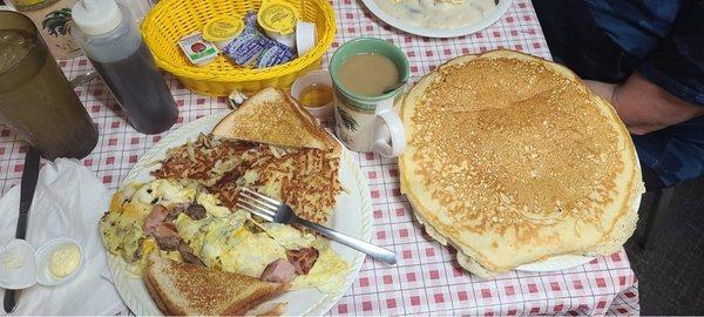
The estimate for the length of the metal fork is 17.5 centimetres.
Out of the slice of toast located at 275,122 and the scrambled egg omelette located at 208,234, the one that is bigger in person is the scrambled egg omelette.
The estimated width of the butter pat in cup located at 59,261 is 5.5 centimetres.
